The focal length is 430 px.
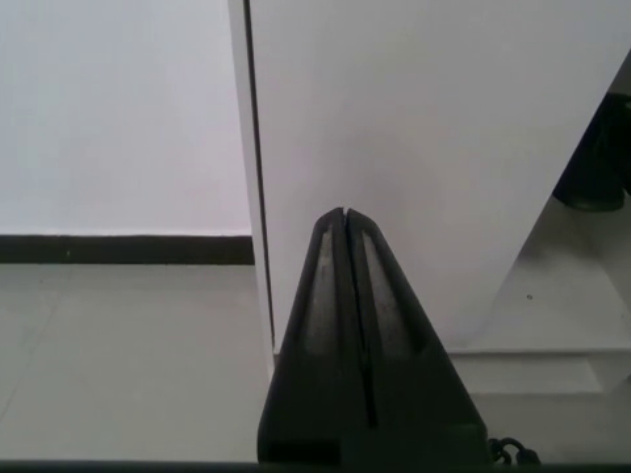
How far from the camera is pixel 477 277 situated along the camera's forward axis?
0.41 m

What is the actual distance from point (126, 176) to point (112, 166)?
0.03m

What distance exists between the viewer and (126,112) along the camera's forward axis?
575 mm

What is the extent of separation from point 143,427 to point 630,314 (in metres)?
0.67

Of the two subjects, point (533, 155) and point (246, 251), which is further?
point (246, 251)

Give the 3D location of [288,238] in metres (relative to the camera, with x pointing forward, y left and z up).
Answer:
(0.356, 0.022, -0.001)

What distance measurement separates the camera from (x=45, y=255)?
751 mm

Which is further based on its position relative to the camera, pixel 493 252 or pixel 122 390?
pixel 122 390

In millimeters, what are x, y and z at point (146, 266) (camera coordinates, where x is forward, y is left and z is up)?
(772, 304, -53)

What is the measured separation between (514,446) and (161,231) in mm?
623

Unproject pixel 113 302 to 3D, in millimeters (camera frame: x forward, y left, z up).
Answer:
(719, 340, -111)

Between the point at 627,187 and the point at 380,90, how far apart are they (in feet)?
1.04

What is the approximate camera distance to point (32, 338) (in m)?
0.67

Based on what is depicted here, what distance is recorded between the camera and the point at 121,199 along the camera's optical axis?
0.68 m

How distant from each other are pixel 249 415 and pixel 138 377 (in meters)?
0.18

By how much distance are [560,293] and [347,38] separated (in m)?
0.51

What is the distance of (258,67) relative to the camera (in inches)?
10.00

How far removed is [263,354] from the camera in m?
0.67

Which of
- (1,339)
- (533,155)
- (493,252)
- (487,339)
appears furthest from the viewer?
(1,339)

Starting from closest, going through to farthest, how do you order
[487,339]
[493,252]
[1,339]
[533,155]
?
[533,155] < [493,252] < [487,339] < [1,339]

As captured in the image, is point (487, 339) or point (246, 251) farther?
point (246, 251)

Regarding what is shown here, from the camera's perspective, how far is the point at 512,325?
0.56 metres

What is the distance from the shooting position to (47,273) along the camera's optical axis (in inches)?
29.86
